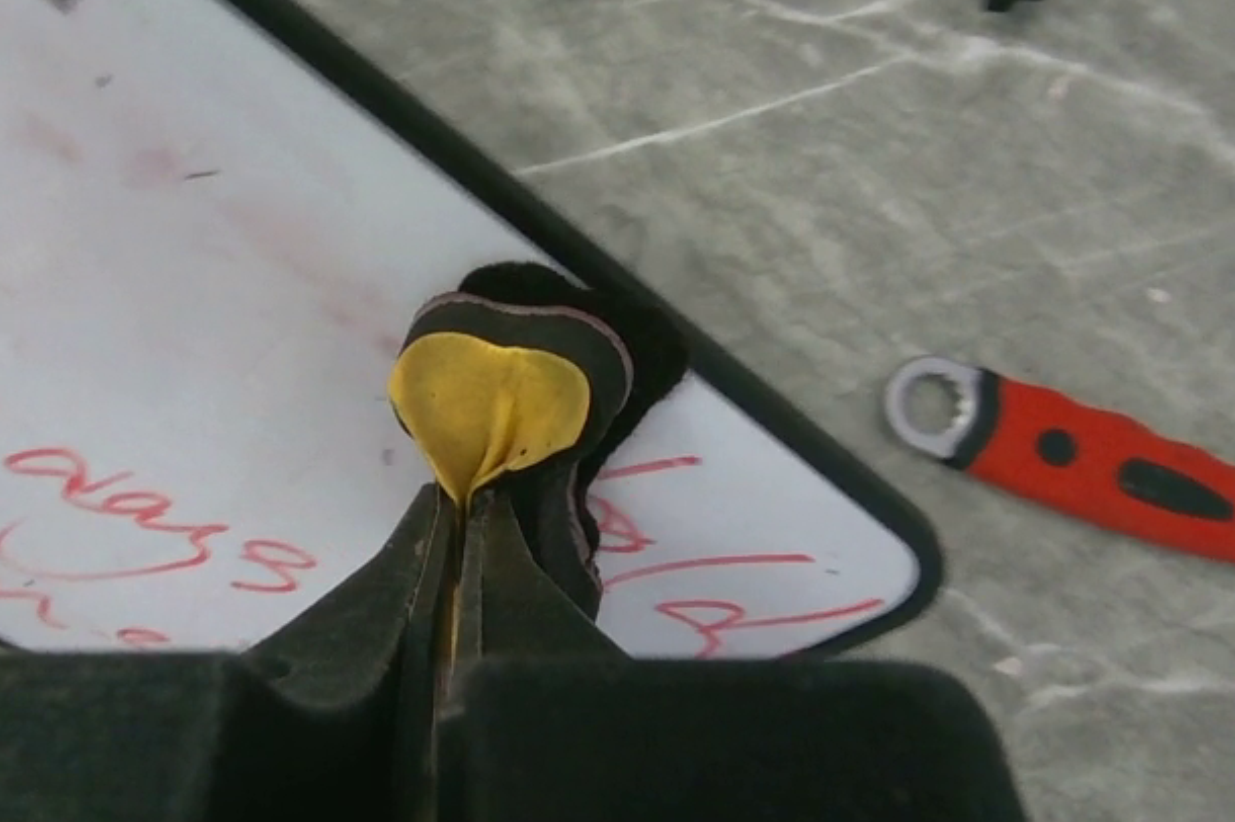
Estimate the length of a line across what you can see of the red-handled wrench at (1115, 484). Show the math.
True size: about 3.5 cm
Opposite edges: (1101, 525), (1137, 422)
Size in pixels = sqrt((1137 - 1101)^2 + (525 - 422)^2) = 109 px
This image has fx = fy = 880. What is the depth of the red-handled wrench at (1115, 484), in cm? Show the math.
Distance from the camera = focal length * true size / size in pixels = 880 * 3.5 / 109 = 28.3 cm
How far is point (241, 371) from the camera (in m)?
0.178
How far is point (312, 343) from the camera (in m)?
0.170
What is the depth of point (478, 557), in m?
0.106
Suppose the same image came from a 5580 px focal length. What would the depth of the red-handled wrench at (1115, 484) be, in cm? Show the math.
Distance from the camera = focal length * true size / size in pixels = 5580 * 3.5 / 109 = 179.2 cm
